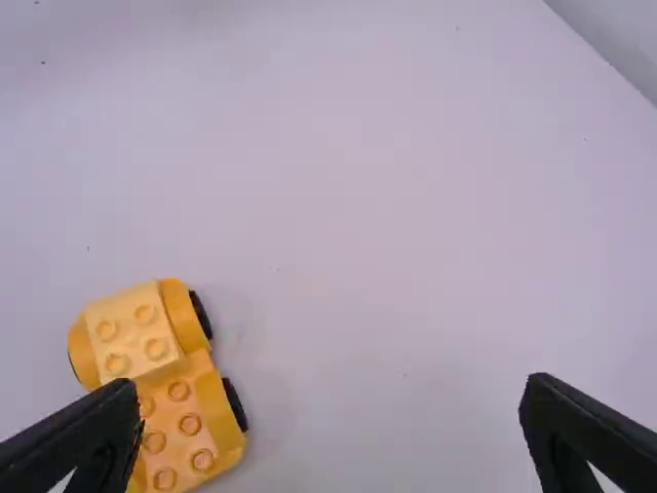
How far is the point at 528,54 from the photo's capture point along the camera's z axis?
34.5 centimetres

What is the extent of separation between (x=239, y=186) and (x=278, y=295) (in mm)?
78

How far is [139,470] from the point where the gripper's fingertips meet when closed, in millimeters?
119

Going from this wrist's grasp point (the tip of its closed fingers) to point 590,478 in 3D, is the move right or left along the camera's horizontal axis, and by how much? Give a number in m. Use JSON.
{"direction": "right", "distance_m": 0.051}

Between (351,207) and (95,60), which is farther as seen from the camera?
(95,60)

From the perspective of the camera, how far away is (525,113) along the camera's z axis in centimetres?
31.2

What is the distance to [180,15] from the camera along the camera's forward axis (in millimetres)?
323

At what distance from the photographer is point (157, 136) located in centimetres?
26.8

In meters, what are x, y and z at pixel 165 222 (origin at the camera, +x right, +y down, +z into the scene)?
(-0.098, -0.017, 0.240)

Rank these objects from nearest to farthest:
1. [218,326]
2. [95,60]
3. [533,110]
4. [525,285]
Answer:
1. [218,326]
2. [525,285]
3. [95,60]
4. [533,110]

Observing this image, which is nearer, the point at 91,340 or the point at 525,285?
the point at 91,340

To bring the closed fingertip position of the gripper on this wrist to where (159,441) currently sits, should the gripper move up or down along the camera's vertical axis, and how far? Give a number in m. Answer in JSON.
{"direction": "down", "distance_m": 0.046}

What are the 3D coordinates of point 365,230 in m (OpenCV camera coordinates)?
(0.022, -0.013, 0.251)

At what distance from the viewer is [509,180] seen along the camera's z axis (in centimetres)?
28.0

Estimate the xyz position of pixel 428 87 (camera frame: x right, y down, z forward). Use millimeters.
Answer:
(77, -128, 314)

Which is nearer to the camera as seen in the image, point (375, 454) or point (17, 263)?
point (375, 454)

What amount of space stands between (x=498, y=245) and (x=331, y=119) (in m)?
0.14

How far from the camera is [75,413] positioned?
0.243 feet

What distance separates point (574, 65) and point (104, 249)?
1.297ft

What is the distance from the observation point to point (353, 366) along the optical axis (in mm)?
213

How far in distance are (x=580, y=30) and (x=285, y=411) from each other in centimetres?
43.8

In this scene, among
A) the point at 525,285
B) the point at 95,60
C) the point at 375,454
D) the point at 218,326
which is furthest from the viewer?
the point at 95,60

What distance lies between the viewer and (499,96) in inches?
12.51

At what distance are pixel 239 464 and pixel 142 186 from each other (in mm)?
171

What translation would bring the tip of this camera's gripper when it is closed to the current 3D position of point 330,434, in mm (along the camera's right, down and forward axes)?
(-1, 55, 102)

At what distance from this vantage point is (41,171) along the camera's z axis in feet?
0.81

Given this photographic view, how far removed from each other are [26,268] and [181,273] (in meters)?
0.08
